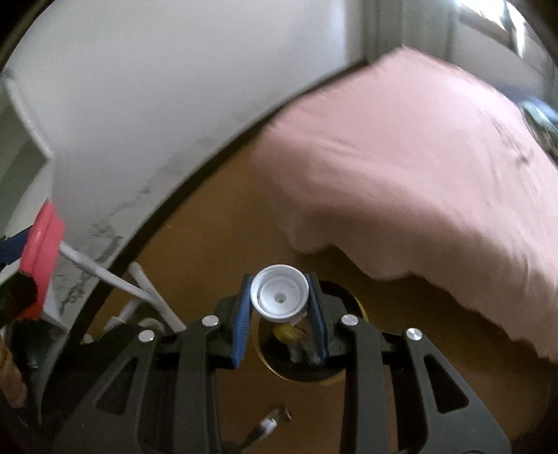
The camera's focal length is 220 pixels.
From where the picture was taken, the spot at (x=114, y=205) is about 69.0 cm away.
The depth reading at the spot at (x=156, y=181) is 82.1 cm.
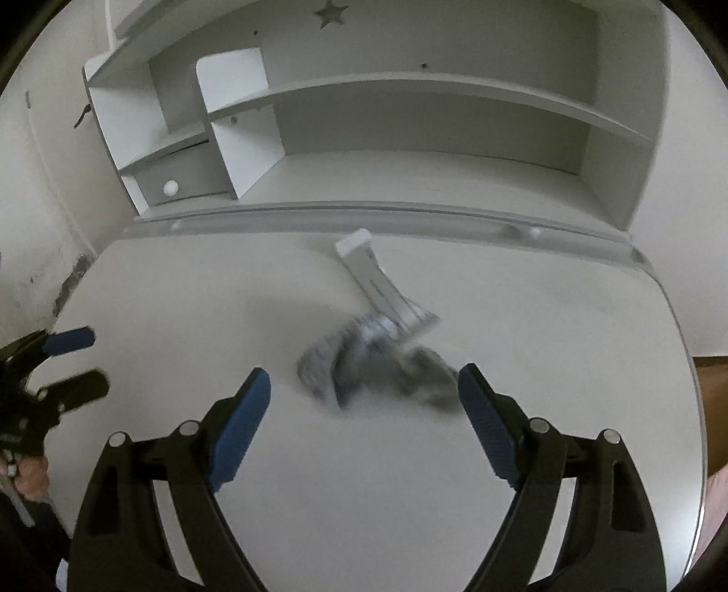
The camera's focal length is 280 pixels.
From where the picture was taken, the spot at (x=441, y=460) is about 11.9 cm away.
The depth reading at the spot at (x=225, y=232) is 27.2 cm.
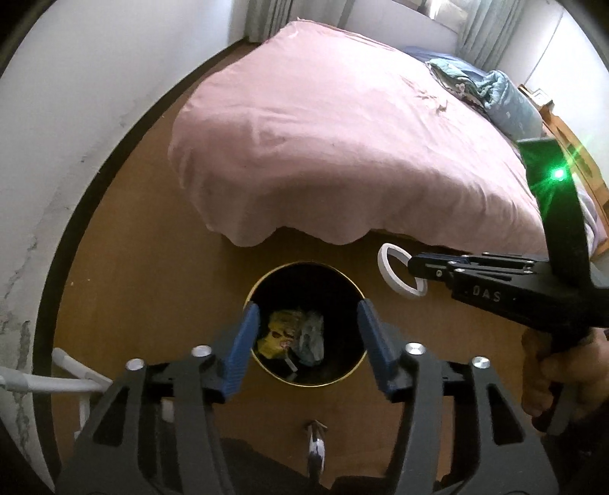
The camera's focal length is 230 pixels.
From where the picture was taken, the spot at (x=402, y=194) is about 41.2 cm away.
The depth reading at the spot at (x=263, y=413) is 49.2 cm.
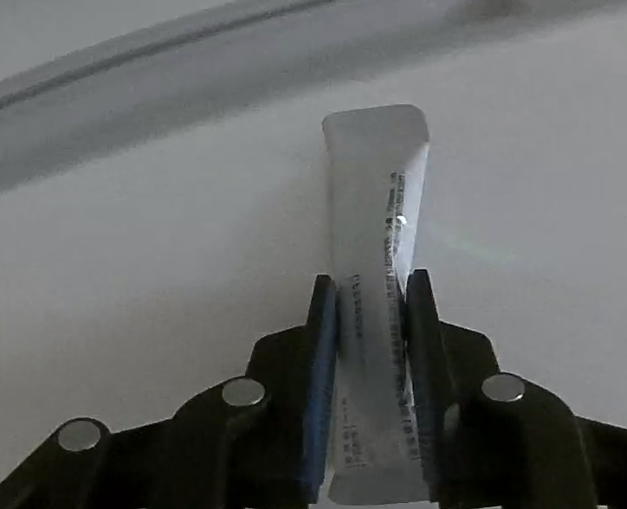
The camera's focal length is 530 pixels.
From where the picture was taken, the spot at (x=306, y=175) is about 15.3 cm away.
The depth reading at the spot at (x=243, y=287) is 14.0 cm.
